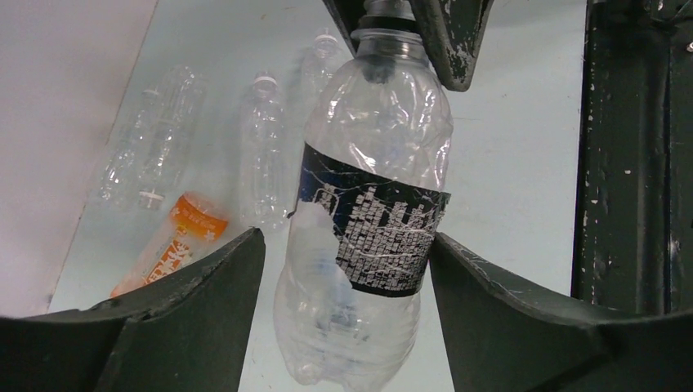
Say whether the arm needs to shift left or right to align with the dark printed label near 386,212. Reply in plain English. Right, as far as I can tell.
